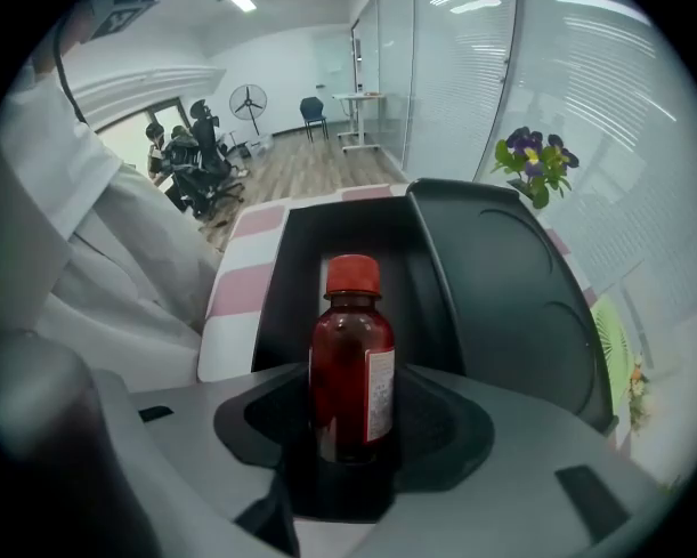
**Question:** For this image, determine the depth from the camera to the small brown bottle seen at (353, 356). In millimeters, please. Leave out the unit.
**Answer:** 76

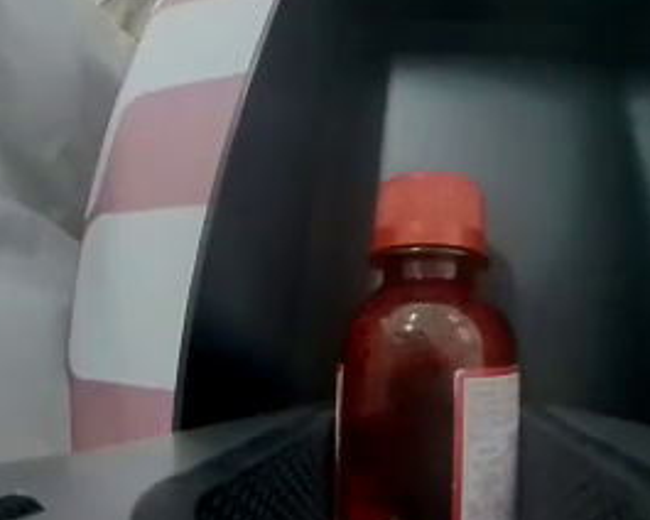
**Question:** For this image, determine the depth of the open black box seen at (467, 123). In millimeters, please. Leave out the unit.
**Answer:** 120

